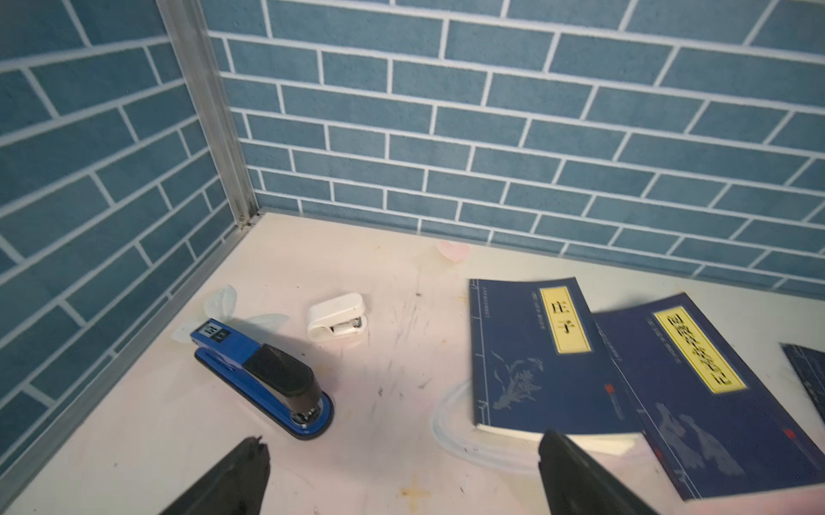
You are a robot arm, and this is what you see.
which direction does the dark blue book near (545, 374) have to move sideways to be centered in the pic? left
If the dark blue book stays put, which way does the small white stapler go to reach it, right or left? right
